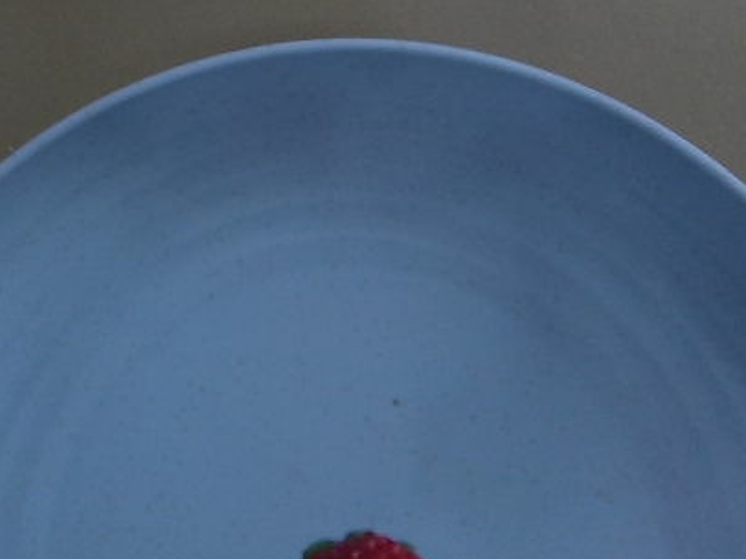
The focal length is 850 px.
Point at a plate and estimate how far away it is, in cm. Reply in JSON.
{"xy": [300, 293], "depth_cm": 19.5}
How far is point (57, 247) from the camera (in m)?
0.190
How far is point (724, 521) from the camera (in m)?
0.177
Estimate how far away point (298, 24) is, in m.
0.211
